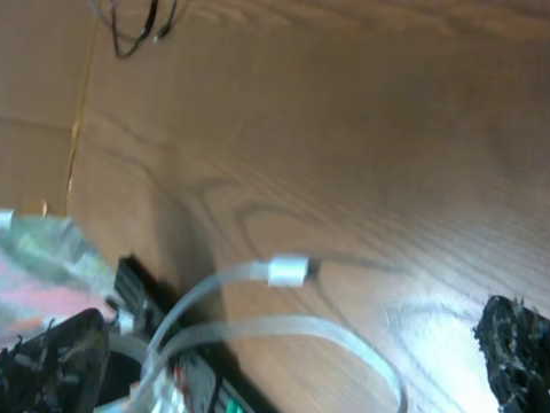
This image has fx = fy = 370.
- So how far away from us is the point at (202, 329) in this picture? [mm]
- 480 millimetres.
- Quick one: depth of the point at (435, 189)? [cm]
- 28 centimetres.
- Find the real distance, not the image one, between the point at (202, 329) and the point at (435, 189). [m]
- 0.34 metres.
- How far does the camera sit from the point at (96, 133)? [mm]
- 754 millimetres.
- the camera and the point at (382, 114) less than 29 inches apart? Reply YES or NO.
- YES.
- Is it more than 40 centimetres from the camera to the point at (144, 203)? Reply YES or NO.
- YES.
